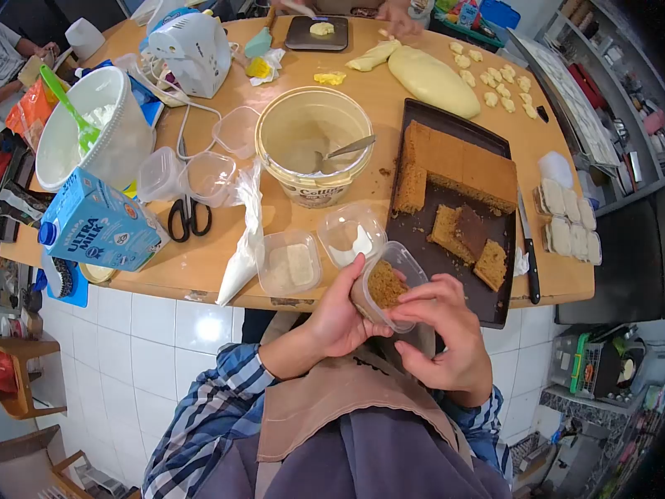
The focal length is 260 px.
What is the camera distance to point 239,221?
365 mm

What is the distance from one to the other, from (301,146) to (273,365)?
0.303m

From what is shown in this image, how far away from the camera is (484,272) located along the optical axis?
0.348 meters

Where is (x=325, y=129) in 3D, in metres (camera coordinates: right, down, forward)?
(-0.008, -0.173, 0.340)

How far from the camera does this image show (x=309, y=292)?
348 mm

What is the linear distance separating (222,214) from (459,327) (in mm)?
345

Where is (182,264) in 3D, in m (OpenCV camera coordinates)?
(-0.228, 0.023, 0.343)

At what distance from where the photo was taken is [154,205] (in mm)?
351

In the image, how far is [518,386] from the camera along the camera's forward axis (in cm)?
100.3

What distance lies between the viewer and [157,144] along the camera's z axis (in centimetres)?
37.1

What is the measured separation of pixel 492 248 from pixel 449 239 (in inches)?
3.82

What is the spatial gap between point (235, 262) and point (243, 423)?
0.636 ft

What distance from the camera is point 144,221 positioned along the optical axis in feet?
0.895

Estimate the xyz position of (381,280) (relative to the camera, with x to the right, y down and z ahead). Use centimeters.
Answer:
(5.3, 3.4, 27.2)

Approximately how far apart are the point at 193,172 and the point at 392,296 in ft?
1.141

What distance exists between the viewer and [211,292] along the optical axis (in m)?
0.340

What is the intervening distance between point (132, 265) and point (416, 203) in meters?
0.434

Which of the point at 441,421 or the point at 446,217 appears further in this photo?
the point at 446,217

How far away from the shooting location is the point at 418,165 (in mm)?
351

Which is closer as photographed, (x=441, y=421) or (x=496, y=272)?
(x=441, y=421)
